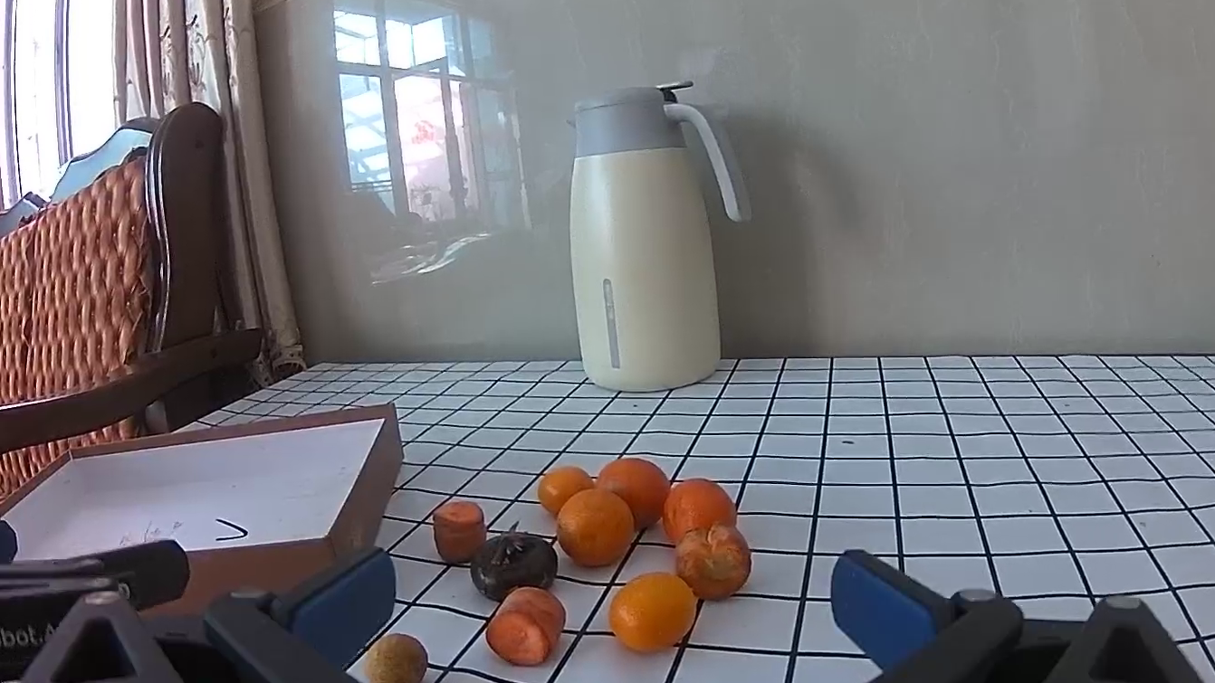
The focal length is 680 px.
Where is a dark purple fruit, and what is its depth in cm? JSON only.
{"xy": [508, 562], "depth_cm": 31.2}
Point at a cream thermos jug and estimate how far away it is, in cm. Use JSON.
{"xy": [644, 284], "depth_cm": 57.8}
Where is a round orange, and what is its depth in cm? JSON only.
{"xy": [655, 611], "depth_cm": 26.5}
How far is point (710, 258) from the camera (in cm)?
60.4
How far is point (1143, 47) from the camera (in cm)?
46.5
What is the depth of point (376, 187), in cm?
79.8
